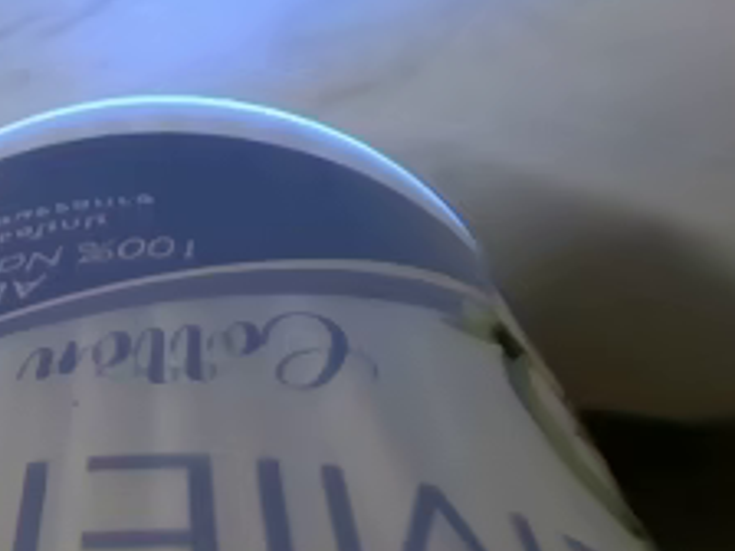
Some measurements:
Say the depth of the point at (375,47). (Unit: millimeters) Approx. 181mm
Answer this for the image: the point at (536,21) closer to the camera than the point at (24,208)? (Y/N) N
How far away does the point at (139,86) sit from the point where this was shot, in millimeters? Approx. 187mm
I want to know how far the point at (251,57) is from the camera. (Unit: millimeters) Approx. 182mm
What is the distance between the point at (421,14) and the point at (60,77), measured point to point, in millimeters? Approx. 64mm
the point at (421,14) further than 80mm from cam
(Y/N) Y
